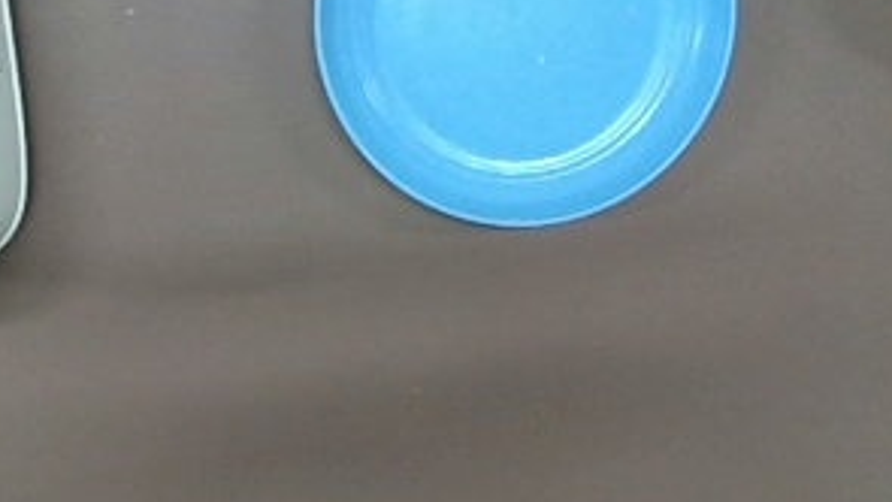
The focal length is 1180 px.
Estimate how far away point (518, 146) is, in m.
0.581
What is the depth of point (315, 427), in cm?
62.0
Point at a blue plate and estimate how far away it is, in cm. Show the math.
Location: (524, 4)
Endpoints: (315, 13), (736, 13)
Size in pixels = 736 - 315 = 421 px
True size ≈ 19.9 cm
Depth = focal length · true size / size in pixels = 1180 · 19.9 / 421 = 55.8 cm
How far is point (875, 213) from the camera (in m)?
0.594
